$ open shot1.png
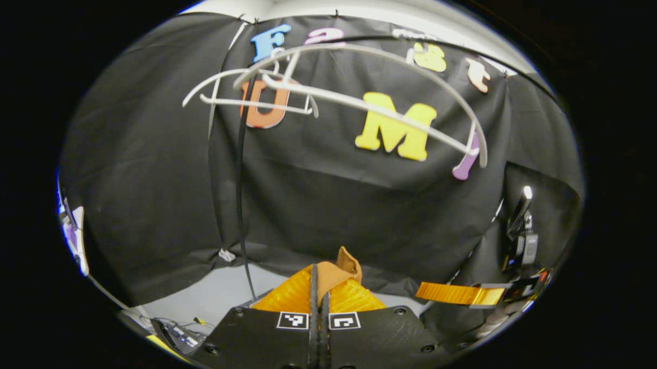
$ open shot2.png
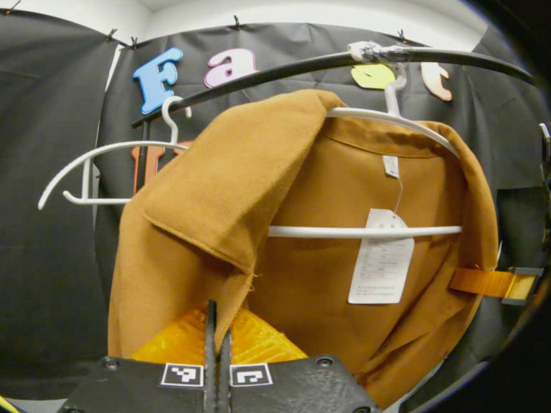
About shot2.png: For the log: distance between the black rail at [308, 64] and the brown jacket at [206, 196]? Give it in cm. ~17.9 cm
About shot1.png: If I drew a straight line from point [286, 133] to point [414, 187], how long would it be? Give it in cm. I get 63.9 cm.
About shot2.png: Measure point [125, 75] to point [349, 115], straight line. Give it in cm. 104.3 cm or so.
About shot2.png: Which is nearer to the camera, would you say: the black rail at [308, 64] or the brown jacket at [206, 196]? I'd say the brown jacket.
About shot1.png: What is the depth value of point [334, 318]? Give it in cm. I'd estimate 5.9 cm.
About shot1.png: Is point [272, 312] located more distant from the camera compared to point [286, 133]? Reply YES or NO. NO
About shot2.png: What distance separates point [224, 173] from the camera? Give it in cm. 11.4 cm.
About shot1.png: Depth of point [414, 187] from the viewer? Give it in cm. 73.9 cm or so.
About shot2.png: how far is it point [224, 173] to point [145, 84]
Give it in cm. About 96.2 cm.
